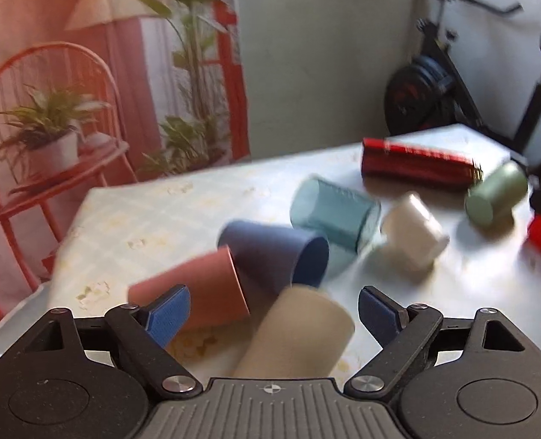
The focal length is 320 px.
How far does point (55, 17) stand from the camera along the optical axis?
0.521 metres

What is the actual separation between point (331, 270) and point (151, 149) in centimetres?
76.7

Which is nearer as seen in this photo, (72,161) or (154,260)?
(154,260)

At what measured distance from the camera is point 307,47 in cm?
135.1

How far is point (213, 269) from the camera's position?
271mm

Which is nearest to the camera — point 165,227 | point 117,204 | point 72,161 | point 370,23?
point 165,227

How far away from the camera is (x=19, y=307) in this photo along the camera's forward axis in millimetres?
675

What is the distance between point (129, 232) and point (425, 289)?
0.399 metres

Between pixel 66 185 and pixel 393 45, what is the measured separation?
162.5 centimetres

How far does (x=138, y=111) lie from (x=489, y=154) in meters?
0.918

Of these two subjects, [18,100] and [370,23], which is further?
[370,23]

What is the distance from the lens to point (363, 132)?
1685 mm

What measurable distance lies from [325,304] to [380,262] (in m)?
0.151

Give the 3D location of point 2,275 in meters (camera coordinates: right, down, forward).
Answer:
(-0.709, 0.152, 0.617)

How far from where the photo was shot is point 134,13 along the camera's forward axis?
0.688 metres

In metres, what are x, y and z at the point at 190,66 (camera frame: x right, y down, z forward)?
(-0.253, -0.485, 0.911)

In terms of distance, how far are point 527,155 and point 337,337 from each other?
3.902ft

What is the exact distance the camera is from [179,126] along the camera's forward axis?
97.0 cm

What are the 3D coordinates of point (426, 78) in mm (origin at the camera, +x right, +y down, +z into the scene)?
(682, -617, 1190)

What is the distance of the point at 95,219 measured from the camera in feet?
1.558

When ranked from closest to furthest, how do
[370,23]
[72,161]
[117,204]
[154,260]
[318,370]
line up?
[318,370], [154,260], [117,204], [72,161], [370,23]

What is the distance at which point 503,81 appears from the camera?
102.7 cm

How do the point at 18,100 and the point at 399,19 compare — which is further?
the point at 399,19
